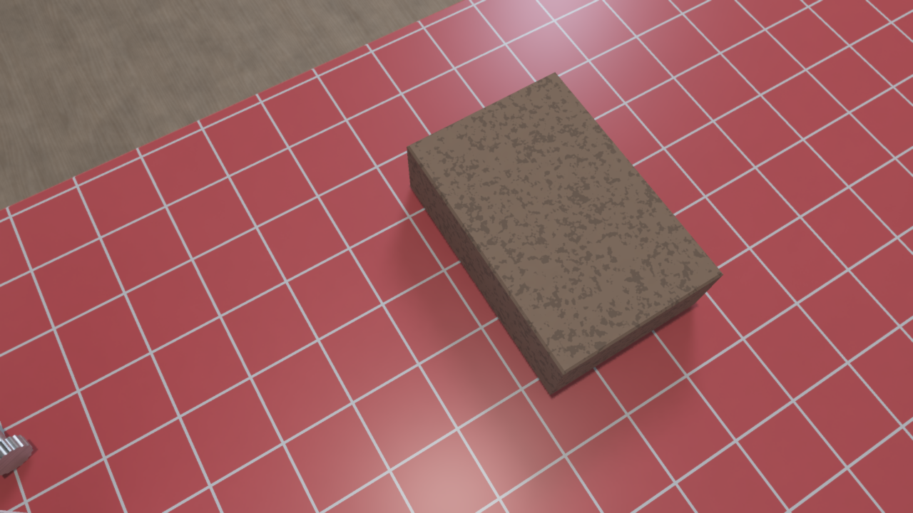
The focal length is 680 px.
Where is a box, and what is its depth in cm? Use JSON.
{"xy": [557, 229], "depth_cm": 21.6}
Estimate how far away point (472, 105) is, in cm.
27.0
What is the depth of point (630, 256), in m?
0.213
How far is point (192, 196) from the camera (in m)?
0.251
